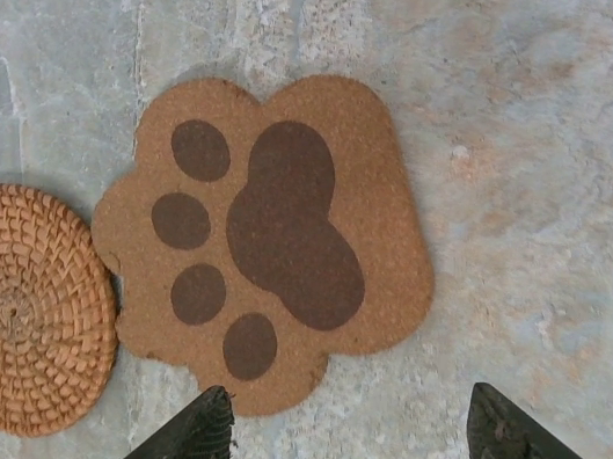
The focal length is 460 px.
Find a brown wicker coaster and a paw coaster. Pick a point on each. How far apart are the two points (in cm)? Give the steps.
Brown wicker coaster: pixel (41, 341), depth ~ 18.5 cm
Paw coaster: pixel (260, 237), depth ~ 15.1 cm
Difference across the image ~ 10.6 cm
Depth difference = 18.5 - 15.1 = 3.4 cm
Total distance = sqrt(difference across the image**2 + depth difference**2) = sqrt(10.6**2 + 3.4**2) = 11.1 cm
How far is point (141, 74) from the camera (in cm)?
16.9
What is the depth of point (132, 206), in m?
0.165
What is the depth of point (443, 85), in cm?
13.8
